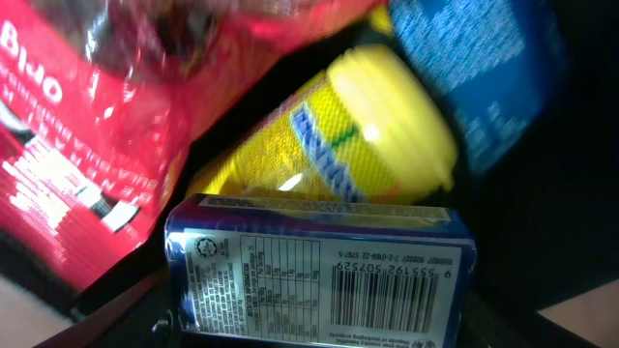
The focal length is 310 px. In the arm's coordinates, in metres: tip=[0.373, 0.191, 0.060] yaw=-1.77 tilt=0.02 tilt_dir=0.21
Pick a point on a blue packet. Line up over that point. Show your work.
Blue packet: at (302, 272)
Going straight down, the gripper lands at: (305, 287)
Error right in the picture: about 0.000 m
Error up in the picture: about 0.017 m
Picture right, in the arm's axes = (cos(yaw), sin(yaw)) = (cos(-1.77), sin(-1.77)) = (-0.198, -0.980)
Picture up, in the arm's axes = (-sin(yaw), cos(yaw)) = (0.980, -0.198)
Move = error right * picture right + error up * picture up = 0.000 * (-0.198, -0.980) + 0.017 * (0.980, -0.198) = (0.017, -0.003) m
Goal = tip + move = (0.373, 0.191) + (0.017, -0.003) = (0.390, 0.188) m
Length of the move = sqrt(0.017^2 + (-0.003)^2) = 0.017 m
Lined up to begin with (within 0.02 m)? 0.017 < 0.02, so yes
